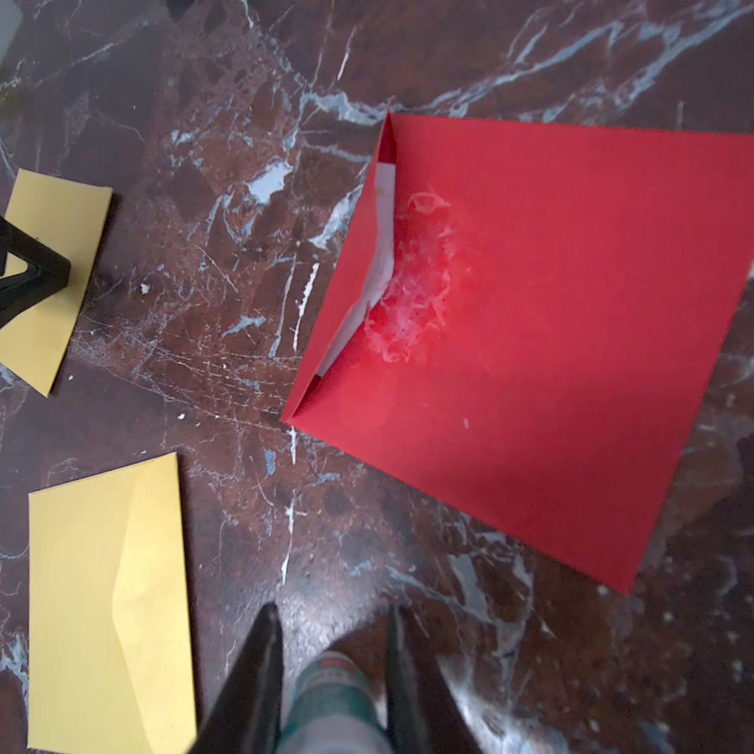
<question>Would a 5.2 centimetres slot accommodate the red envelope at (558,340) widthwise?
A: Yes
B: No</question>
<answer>B</answer>
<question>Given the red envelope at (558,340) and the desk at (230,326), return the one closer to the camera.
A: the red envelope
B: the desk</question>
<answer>A</answer>
